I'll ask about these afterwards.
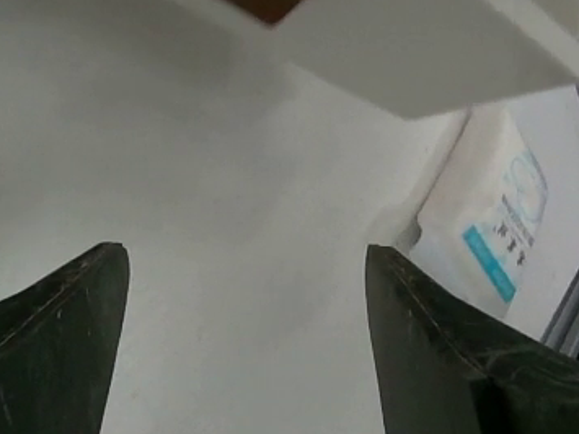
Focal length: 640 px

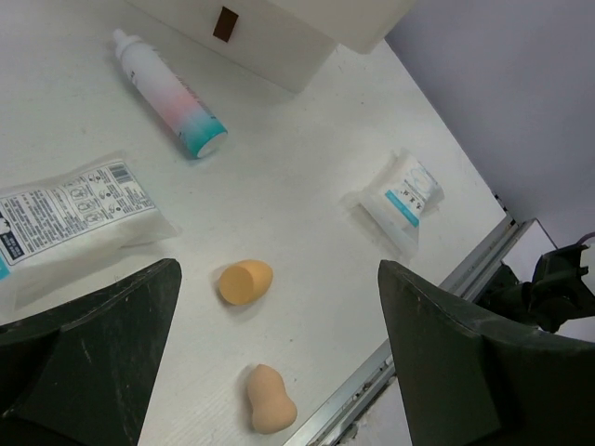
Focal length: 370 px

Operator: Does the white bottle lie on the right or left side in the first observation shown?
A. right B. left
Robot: A
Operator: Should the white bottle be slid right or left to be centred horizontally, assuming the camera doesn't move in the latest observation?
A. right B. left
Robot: A
